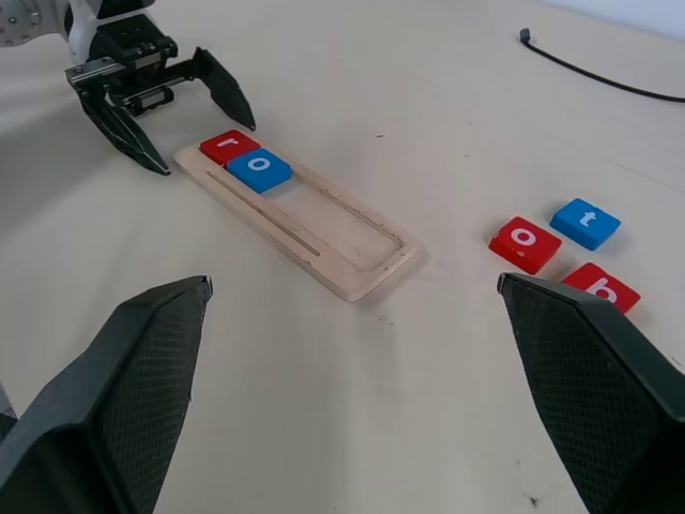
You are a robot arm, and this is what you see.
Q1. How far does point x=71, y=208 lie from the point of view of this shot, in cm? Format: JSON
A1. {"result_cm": 27.4}

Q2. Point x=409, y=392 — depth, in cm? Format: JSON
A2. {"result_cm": 19.6}

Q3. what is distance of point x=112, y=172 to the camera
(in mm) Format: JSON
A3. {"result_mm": 297}

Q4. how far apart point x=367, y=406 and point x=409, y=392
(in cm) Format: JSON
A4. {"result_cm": 2.1}

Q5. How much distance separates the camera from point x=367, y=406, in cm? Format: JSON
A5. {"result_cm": 19.1}

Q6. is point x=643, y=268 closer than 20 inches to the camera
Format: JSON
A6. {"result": true}

